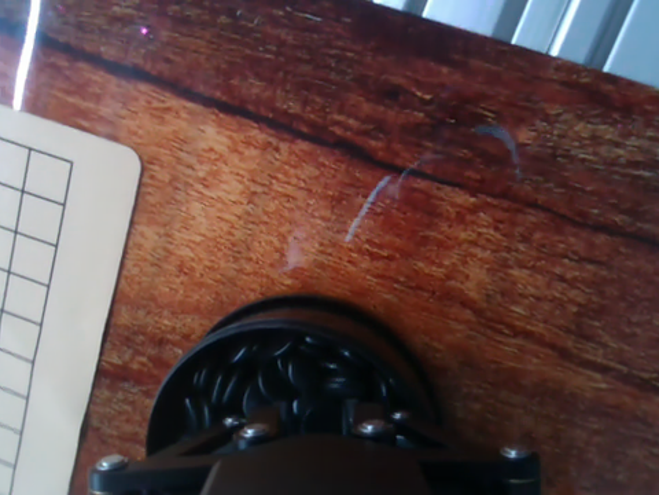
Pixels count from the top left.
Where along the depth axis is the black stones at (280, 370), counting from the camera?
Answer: 269 millimetres
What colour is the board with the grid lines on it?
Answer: It is a pale cream or off-white colour.
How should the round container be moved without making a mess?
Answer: Keep it upright and level, since it is open and full of small loose pieces that could spill.
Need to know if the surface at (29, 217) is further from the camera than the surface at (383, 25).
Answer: yes
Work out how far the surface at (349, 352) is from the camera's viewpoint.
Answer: 262 millimetres
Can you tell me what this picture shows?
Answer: A round black container filled with shiny black pieces sits on a wood-patterned surface beside a pale board marked with a grid, with part of a dark gripper in front.
